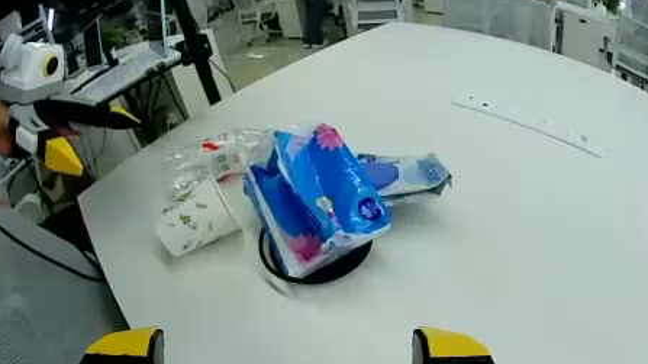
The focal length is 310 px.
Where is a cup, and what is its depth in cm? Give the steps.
Location: (199, 218)
Edge pixels: (179, 196), (205, 243)
Size in the image = √((205 - 179)² + (243 - 196)²) = 54 px
Actual size ≈ 5.7 cm
Distance from the camera = focal length · actual size / size in the image = 310 · 5.7 / 54 = 32.7 cm
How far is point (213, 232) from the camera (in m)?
0.31
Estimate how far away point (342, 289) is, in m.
0.26
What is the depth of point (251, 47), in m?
4.25
